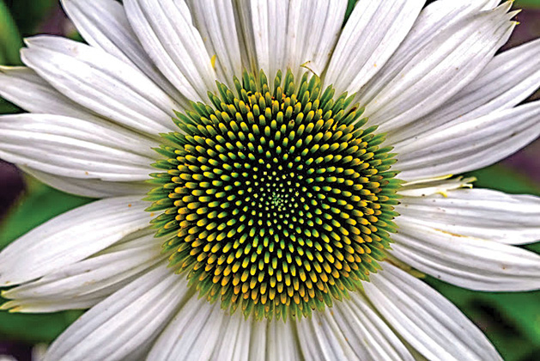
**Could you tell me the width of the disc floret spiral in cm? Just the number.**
3.3

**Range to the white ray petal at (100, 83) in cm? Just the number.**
11.1

